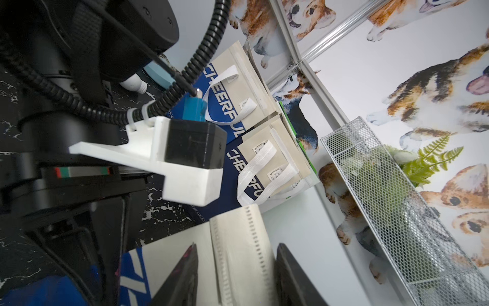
Prompt: Distance from the jaw tips to the white handle strap located at <230, 74> along the approach axis?
[A] 0.18 m
[B] 0.08 m
[C] 0.38 m
Response: C

Prompt: Does the white handle strap located at <230, 74> appear on the left or right relative to the tool tip?
[A] left
[B] right
Response: A

Prompt: Question for the scene: gripper goes 0.2 m ahead in its facing direction — is the bag located at <238, 99> still beyond it?
[A] Yes
[B] No
Response: A

Prompt: Is the gripper's aim off the bag located at <238, 99> by no more than 0.034 m?
[A] No
[B] Yes
Response: B

Prompt: As the gripper's camera sees it, which way, up or down, to aim at the white handle strap located at <230, 74>?
[A] down
[B] up
Response: B

